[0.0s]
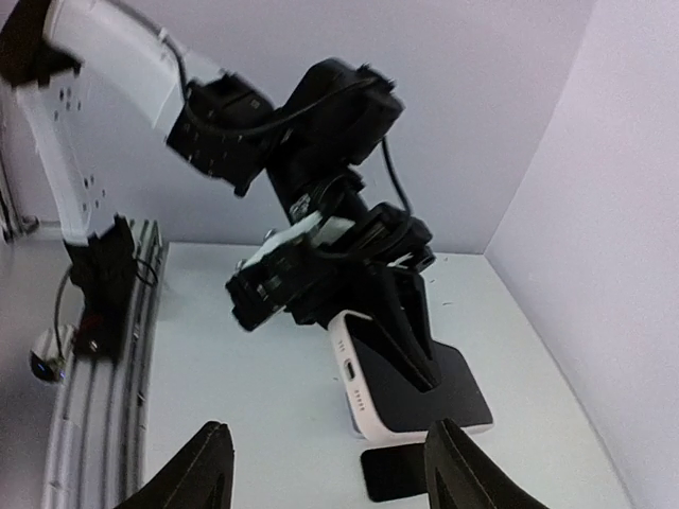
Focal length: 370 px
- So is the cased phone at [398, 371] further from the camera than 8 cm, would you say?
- Yes
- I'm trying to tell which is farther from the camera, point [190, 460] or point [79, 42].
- Point [79, 42]
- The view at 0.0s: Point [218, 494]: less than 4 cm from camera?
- No
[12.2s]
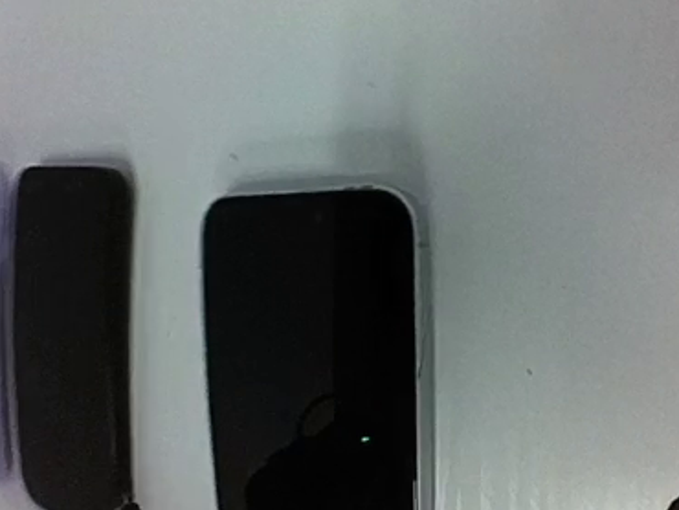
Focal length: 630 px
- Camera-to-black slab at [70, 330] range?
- 23.1 cm
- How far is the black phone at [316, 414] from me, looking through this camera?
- 17.4 cm
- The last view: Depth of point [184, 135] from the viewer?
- 20.8 cm
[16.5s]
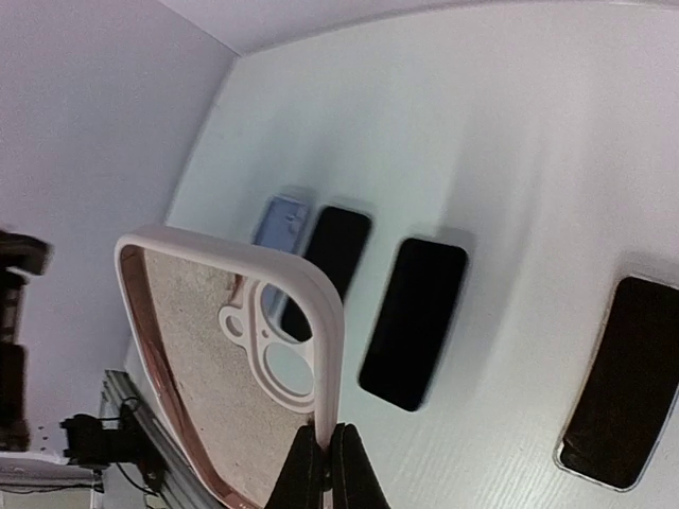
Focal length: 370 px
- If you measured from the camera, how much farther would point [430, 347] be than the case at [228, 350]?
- 17.9 cm
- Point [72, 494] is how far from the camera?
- 60.3 cm
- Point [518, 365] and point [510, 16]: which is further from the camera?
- Point [510, 16]
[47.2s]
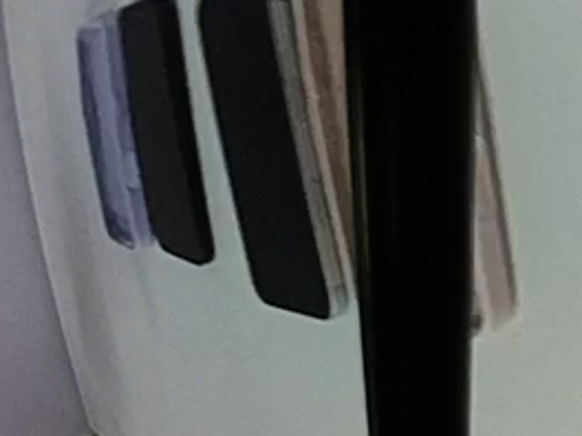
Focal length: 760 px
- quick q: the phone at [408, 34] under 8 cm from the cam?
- Yes
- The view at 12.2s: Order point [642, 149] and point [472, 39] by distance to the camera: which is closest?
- Point [642, 149]
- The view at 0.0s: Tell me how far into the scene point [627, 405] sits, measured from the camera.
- 45.0 cm
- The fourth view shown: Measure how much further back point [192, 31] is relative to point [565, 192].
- 17.6 cm
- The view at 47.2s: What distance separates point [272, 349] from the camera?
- 38.2 cm
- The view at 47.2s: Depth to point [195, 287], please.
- 45.2 cm
